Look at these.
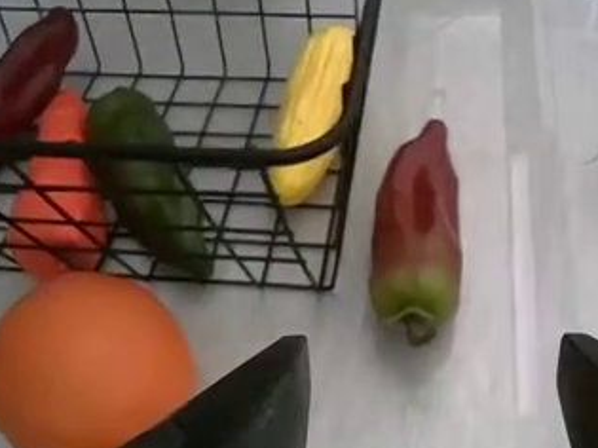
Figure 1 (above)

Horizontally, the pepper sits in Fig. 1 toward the right.
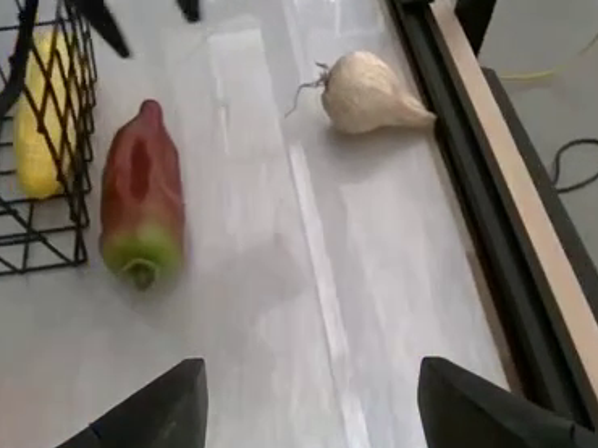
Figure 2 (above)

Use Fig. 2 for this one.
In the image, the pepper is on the left.
